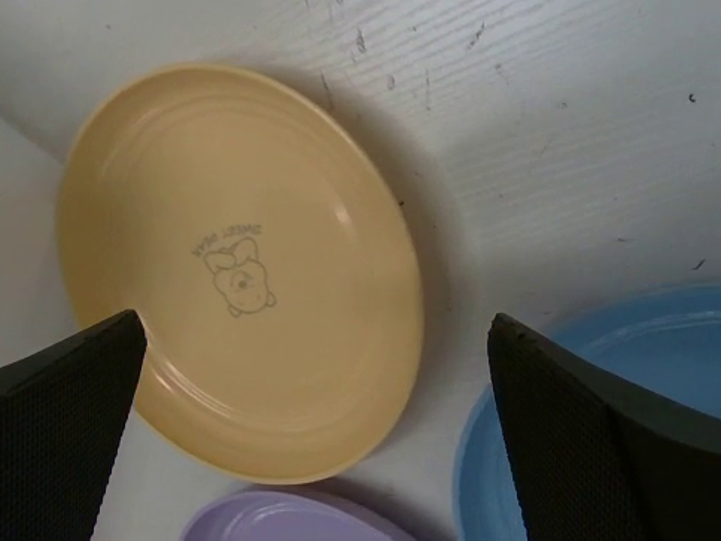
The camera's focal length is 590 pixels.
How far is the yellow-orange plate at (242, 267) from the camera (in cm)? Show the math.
Actual span: about 19.3 cm
Edge pixels: (124, 88), (366, 454)
Span in pixels = sqrt((366 - 124)^2 + (454 - 88)^2) = 439 px
Depth = focal length * actual span / span in pixels = 590 * 19.3 / 439 = 25.9 cm
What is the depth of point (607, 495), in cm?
8.3
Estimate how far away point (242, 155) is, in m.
0.26
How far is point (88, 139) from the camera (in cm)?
27.5
